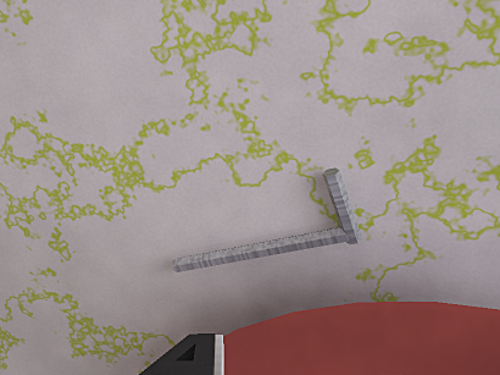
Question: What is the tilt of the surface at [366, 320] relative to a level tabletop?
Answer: 24°

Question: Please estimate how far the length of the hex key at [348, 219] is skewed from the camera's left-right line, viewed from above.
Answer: 20°

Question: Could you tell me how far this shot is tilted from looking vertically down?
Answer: 31°

